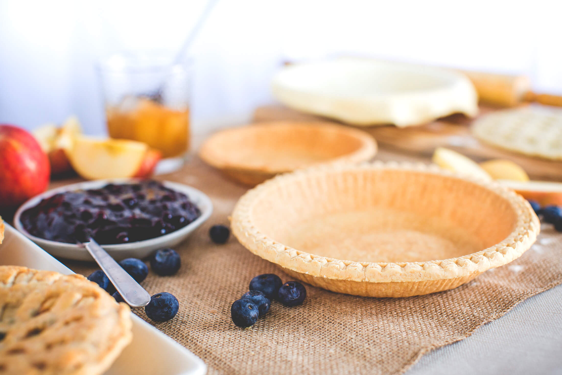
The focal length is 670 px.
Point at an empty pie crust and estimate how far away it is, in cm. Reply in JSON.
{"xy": [384, 227], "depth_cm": 45.3}
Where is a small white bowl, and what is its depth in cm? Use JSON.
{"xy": [118, 248], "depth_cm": 40.7}
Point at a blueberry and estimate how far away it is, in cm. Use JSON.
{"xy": [162, 307], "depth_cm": 36.3}
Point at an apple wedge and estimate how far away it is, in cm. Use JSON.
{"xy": [105, 157], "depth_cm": 55.3}
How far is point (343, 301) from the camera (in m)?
0.381
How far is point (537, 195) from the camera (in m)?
0.496
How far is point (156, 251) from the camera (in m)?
0.422
